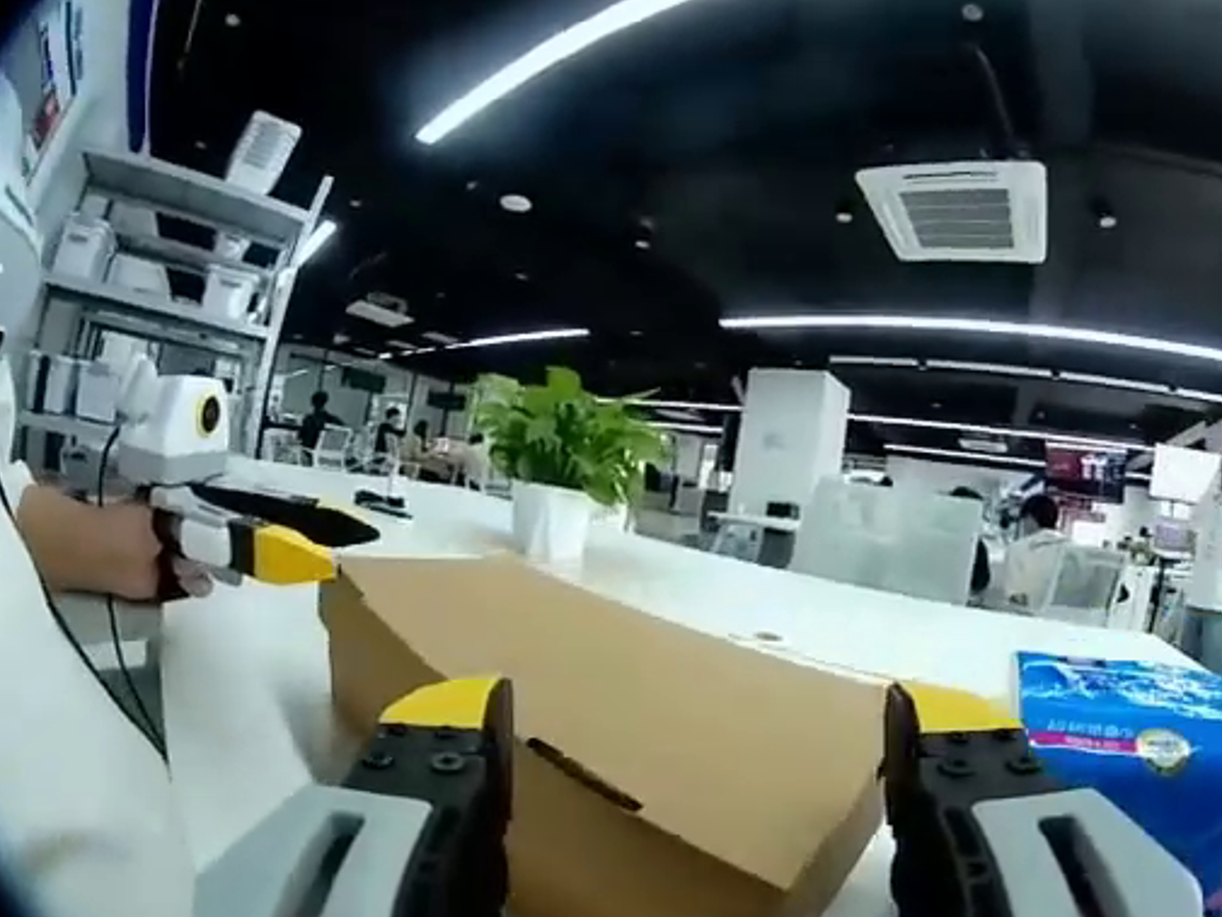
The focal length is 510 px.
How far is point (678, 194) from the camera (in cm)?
293.5
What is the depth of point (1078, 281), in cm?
256.6
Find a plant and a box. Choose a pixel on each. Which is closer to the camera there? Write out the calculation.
Plant: at (562, 436), depth ≈ 84.4 cm
Box: at (698, 804), depth ≈ 10.7 cm
Depths: 10.7 < 84.4
Closer to the camera: box
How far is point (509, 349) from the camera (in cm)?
552.8
